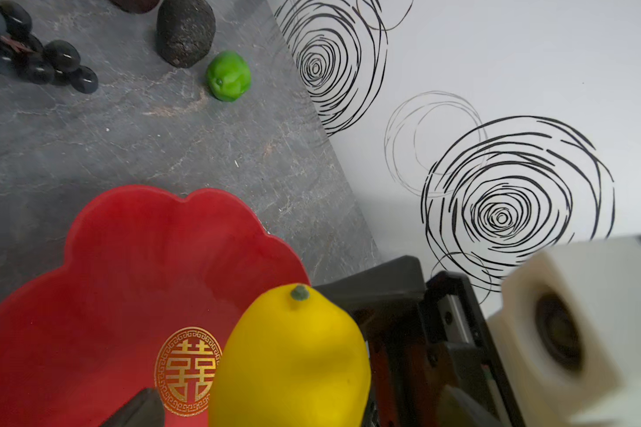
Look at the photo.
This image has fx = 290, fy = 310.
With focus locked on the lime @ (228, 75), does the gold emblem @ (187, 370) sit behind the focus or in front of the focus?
in front of the focus
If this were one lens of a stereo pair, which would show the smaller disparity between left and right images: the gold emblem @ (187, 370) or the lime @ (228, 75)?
the lime
